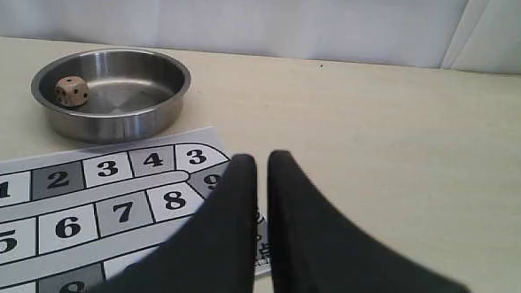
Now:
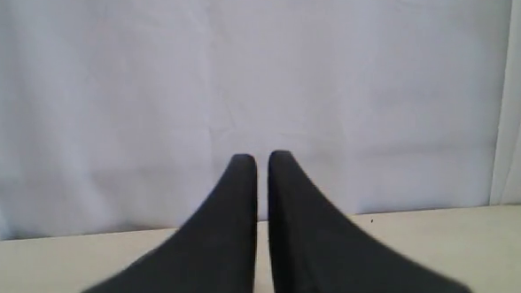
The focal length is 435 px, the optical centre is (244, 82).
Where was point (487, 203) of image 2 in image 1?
[439, 65]
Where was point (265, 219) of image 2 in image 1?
[211, 51]
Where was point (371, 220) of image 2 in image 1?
[320, 66]
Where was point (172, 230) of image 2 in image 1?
[109, 47]
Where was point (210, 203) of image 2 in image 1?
on the gripper
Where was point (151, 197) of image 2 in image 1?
[88, 8]
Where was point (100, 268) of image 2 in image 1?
[22, 68]
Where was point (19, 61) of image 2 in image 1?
out of view
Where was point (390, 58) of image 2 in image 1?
out of view
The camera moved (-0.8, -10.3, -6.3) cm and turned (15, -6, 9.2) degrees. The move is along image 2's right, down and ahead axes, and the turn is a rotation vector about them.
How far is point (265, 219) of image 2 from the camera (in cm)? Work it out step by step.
Same point in image 1: (211, 51)
Lens distortion: small
With the camera's turn undone = (211, 51) rotated by (-15, 6, -9.2) degrees = (261, 168)
Parallax in y = 168 - 219 = -51 px
Pixels from centre = 168 - 82 = 86 px
Depth = (focal length * move down - pixels from centre * move ahead) / parallax = (435 * (-10.3) - 86 * (-6.3)) / (-51) = (-4480.5 - (-541.8)) / (-51) = -3938.7 / (-51) = 77.2 cm
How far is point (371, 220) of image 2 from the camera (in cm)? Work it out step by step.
Same point in image 1: (320, 66)
Lens distortion: small
With the camera's turn undone = (320, 66) rotated by (-15, 6, -9.2) degrees = (376, 166)
Parallax in y = 166 - 220 = -54 px
Pixels from centre = 166 - 82 = 84 px
Depth = (focal length * move down - pixels from centre * move ahead) / parallax = (435 * (-10.3) - 84 * (-6.3)) / (-54) = (-4480.5 - (-529.2)) / (-54) = -3951.3 / (-54) = 73.2 cm
